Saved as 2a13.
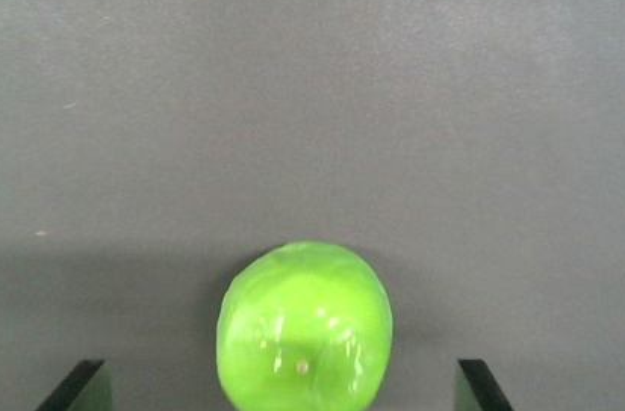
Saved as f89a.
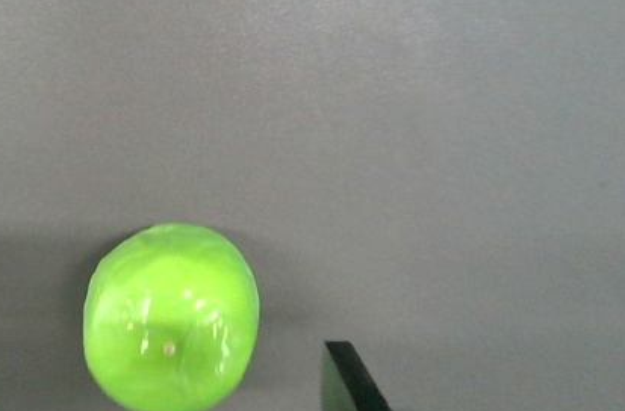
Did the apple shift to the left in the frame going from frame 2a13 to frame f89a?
Yes.

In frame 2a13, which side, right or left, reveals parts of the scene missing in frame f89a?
Left.

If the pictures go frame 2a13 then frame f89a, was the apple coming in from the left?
No.

